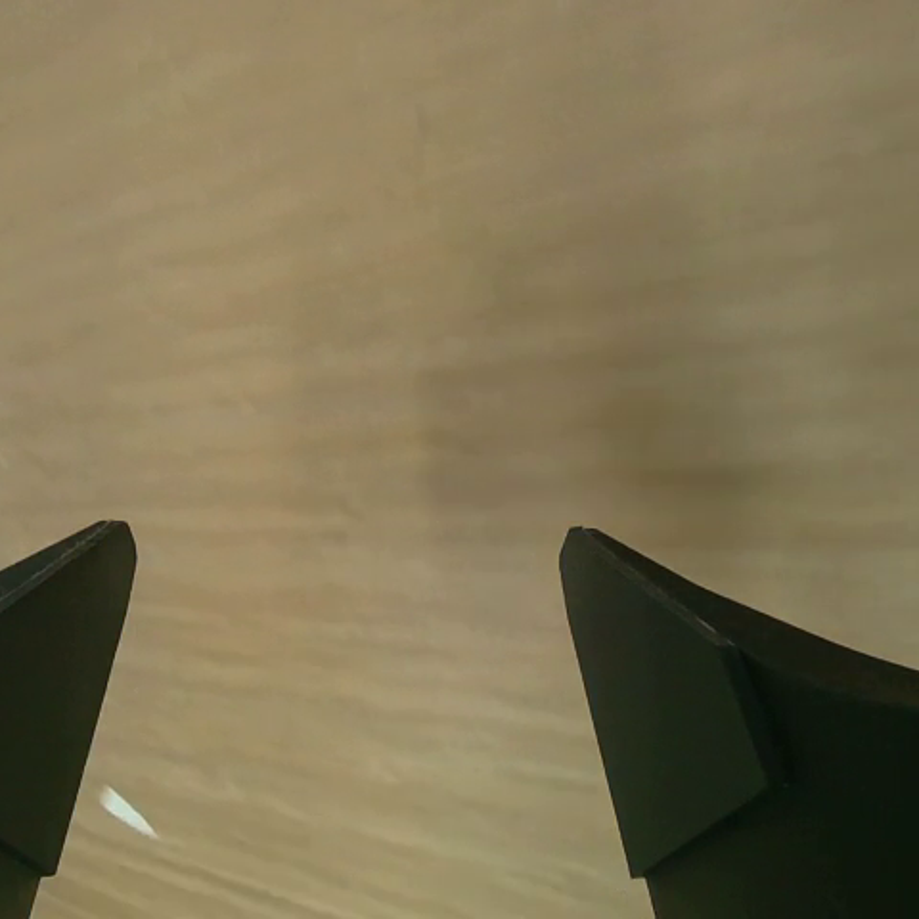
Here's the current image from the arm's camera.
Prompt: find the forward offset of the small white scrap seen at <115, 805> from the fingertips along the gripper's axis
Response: around 1.9 cm

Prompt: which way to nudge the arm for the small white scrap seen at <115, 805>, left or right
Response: left

